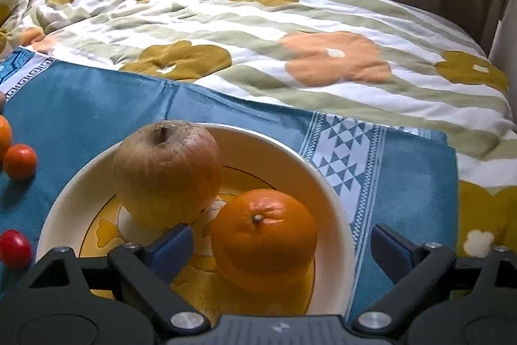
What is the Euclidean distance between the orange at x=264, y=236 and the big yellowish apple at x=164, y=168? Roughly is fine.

0.07 meters

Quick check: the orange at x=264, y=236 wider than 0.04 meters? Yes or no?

yes

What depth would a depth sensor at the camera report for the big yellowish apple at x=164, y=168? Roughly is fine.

0.17 meters

